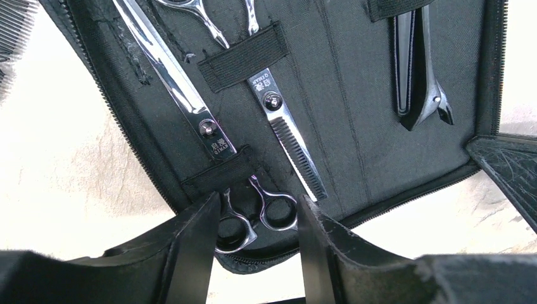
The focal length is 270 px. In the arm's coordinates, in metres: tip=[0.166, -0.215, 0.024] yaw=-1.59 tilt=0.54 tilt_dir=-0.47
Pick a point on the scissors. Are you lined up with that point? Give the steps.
Scissors: pixel (189, 101)
Spot straight below the gripper: (256, 194)
Error right in the image ≈ -0.031 m
Error up in the image ≈ 0.052 m
Image right, in the arm's axes = (cos(yaw), sin(yaw)) = (cos(-1.59), sin(-1.59)) = (-0.019, -1.000)
Image up, in the arm's axes = (-sin(yaw), cos(yaw)) = (1.000, -0.019)
Move = error right * image right + error up * image up = -0.031 * (-0.019, -1.000) + 0.052 * (1.000, -0.019) = (0.053, 0.030) m
Target = tip + move = (0.166, -0.215) + (0.053, 0.030) = (0.219, -0.185) m
Distance to move = sqrt(0.053^2 + 0.030^2) = 0.061 m
Lined up (within 0.02 m)? 0.061 >= 0.02, so no
